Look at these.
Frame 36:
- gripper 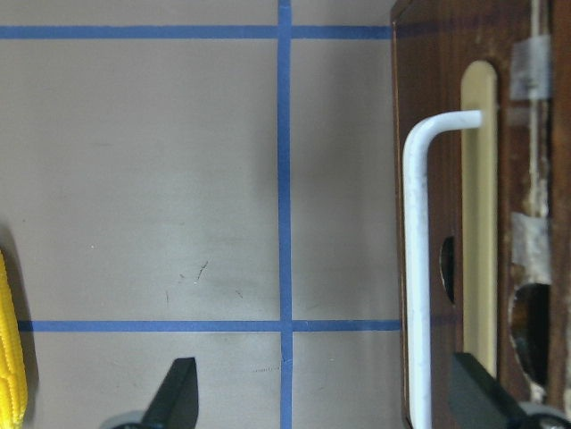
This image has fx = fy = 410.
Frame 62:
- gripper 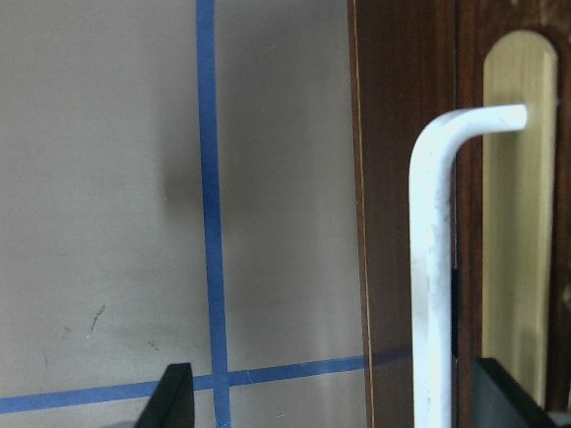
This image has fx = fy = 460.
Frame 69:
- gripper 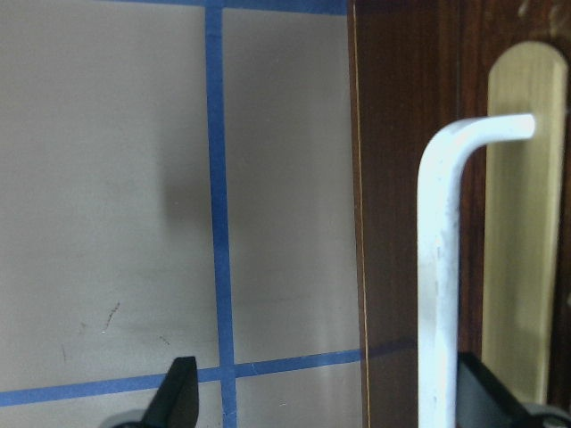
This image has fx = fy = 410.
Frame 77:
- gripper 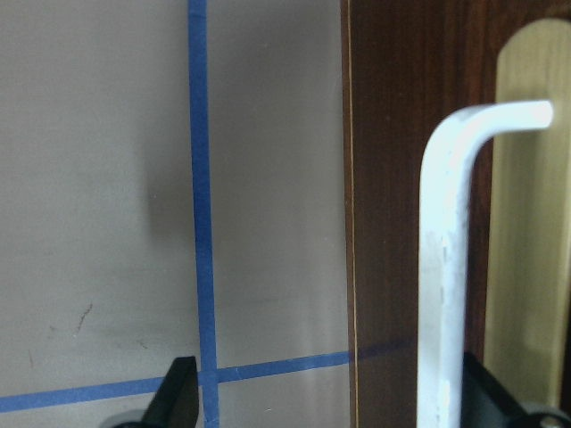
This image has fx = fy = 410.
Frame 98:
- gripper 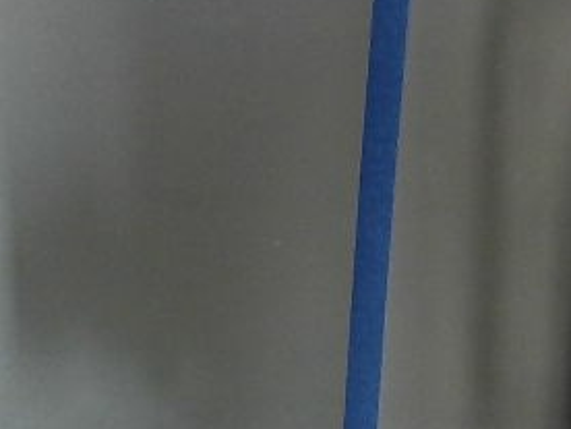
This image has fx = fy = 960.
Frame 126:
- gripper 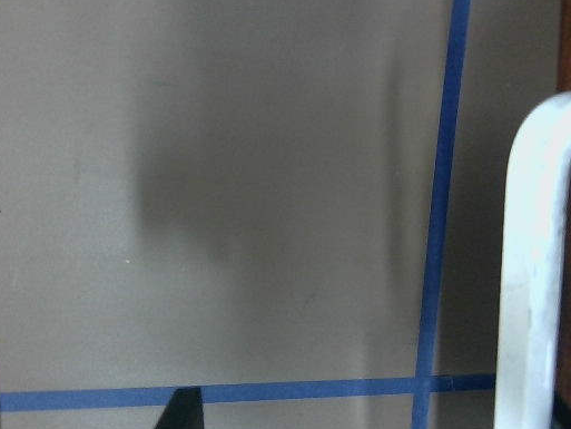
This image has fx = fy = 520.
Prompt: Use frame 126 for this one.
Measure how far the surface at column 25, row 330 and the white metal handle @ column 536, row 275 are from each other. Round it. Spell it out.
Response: Twenty-three centimetres.

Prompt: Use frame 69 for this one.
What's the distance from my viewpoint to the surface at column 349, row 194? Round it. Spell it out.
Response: Twenty-eight centimetres.

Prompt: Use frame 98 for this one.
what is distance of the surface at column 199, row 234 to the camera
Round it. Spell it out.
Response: Twenty-five centimetres.

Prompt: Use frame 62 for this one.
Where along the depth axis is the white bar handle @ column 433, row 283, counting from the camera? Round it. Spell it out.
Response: Fourteen centimetres.

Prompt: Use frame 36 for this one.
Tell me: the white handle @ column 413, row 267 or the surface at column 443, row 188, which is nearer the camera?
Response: The white handle @ column 413, row 267.

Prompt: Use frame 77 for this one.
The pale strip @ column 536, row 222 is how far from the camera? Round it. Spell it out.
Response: Twelve centimetres.

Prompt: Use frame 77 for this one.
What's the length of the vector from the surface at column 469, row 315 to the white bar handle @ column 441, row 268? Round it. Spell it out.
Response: Five centimetres.

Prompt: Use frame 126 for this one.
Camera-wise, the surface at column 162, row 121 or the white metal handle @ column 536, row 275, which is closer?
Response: The white metal handle @ column 536, row 275.

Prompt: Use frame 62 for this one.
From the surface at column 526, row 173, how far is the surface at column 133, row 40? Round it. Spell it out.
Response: Twenty-one centimetres.

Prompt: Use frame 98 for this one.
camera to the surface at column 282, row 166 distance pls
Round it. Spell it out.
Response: Twenty-six centimetres.

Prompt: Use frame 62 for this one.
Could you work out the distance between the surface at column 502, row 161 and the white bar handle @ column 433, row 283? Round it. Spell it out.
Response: Five centimetres.

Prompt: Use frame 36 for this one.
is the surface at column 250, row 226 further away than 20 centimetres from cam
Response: Yes.

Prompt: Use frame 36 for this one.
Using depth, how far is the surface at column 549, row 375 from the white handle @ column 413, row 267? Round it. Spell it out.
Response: Seven centimetres.

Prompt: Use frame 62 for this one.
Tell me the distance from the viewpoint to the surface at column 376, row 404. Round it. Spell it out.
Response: Thirty centimetres.

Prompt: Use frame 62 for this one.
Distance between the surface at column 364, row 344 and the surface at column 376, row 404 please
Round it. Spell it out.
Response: Four centimetres.

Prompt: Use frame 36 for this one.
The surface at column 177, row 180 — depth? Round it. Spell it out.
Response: Thirty-four centimetres.

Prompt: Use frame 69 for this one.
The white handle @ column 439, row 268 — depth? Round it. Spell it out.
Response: Thirteen centimetres.

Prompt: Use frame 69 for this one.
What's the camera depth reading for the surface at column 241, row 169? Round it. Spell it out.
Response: Twenty-seven centimetres.

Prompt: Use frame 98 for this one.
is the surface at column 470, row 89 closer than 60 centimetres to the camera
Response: Yes.

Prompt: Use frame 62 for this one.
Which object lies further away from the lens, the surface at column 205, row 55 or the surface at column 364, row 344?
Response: The surface at column 364, row 344.

